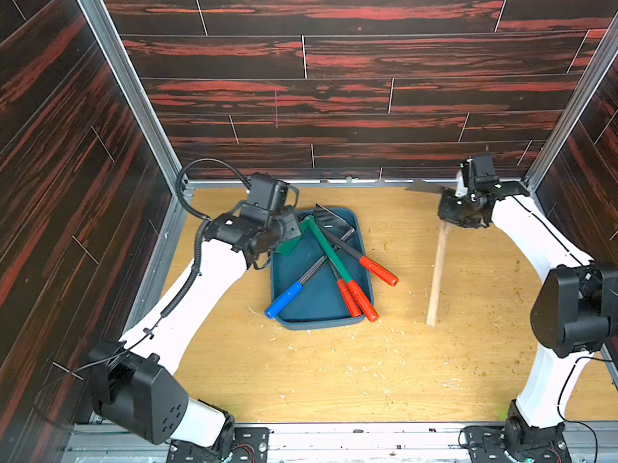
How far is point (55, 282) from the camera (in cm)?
72.6
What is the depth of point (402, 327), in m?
0.918
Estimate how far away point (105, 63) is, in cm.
88.9
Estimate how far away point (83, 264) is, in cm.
79.9
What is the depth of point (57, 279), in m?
0.731
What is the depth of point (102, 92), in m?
0.877
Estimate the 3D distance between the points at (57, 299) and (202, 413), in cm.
40.6
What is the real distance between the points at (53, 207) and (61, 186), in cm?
5.0
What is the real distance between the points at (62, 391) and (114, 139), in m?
0.575
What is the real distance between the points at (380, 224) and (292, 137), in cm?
37.4
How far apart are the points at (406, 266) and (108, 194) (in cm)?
78.4
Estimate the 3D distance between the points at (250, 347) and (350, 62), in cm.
74.4
